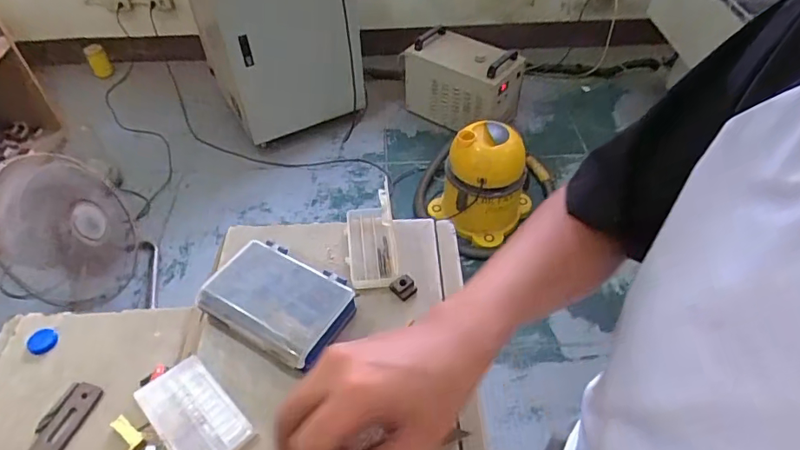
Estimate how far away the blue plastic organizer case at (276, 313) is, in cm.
42.9
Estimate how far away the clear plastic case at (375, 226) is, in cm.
47.3
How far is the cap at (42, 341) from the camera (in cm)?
59.5
